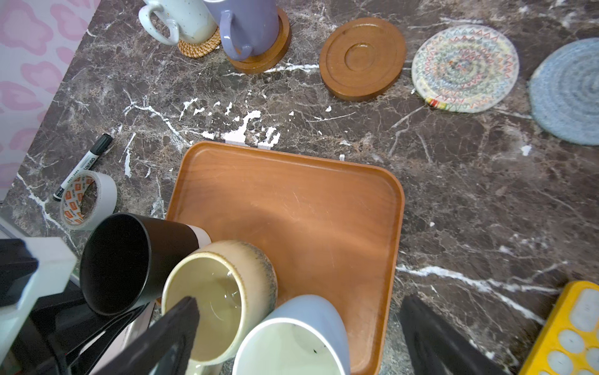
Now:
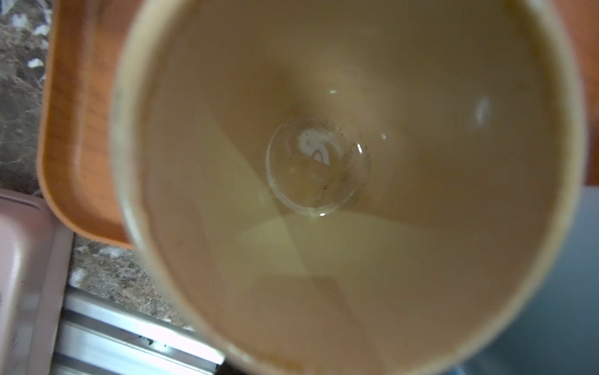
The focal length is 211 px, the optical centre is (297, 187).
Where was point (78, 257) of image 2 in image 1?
[154, 315]
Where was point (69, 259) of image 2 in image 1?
[150, 315]
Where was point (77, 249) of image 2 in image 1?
[154, 311]
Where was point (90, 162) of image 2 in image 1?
hidden
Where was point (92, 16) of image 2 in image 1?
[176, 215]
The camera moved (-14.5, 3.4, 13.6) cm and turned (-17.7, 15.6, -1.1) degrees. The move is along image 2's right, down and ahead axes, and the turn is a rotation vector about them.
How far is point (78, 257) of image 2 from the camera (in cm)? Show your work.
In image 1: (154, 315)
Lens distortion: small, but non-square pixels can throw off triangulation
Estimated depth ≈ 13.2 cm
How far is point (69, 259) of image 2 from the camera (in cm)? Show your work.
In image 1: (150, 315)
Lens distortion: small, but non-square pixels can throw off triangulation
Estimated depth ≈ 12.8 cm
